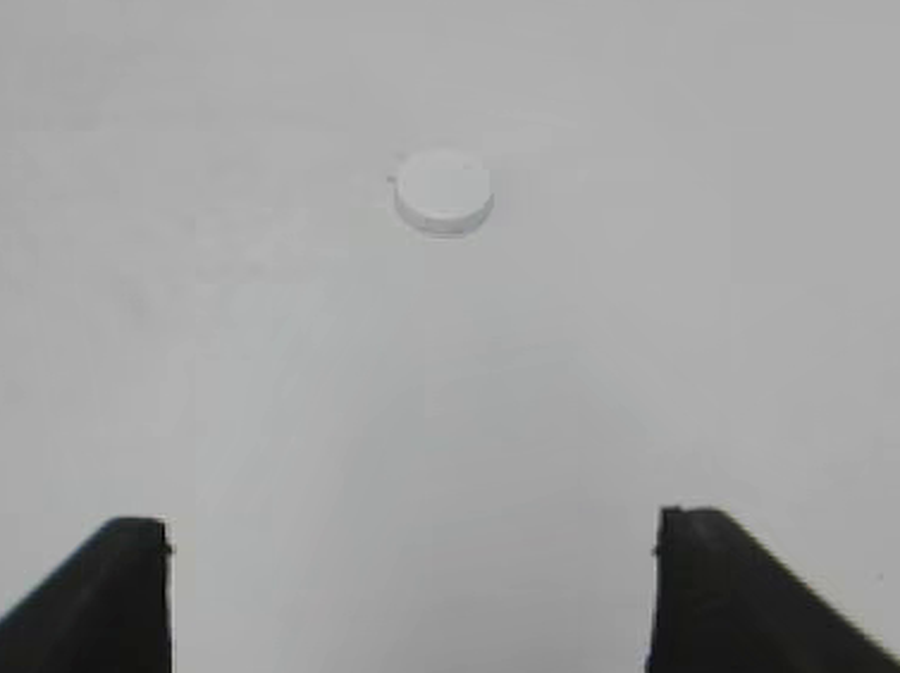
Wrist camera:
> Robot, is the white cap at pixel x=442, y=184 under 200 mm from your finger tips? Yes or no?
no
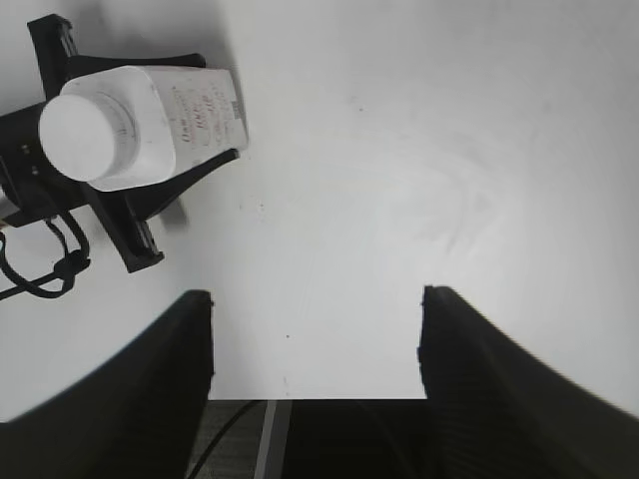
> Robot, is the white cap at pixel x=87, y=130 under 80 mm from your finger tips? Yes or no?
no
